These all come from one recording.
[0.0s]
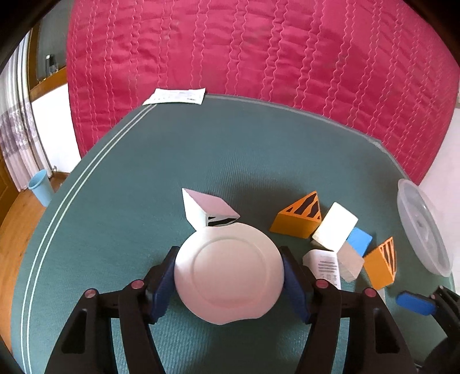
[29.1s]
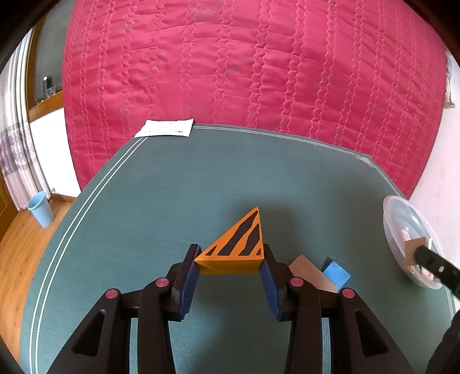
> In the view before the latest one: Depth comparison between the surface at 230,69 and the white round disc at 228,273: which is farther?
surface at 230,69
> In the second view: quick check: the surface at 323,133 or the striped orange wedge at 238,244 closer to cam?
striped orange wedge at 238,244
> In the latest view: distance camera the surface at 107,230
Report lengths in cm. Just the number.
18.3
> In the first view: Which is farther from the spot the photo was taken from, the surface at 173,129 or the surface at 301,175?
surface at 173,129
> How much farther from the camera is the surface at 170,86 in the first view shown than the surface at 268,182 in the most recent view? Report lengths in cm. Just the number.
11.8
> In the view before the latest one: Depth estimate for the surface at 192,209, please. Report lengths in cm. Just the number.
13.0
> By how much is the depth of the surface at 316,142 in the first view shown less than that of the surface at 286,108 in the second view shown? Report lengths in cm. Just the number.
14.2
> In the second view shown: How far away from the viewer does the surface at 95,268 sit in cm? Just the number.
14.3
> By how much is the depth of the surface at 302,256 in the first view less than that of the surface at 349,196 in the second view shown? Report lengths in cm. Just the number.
14.5
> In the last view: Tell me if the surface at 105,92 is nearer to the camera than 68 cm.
Yes.
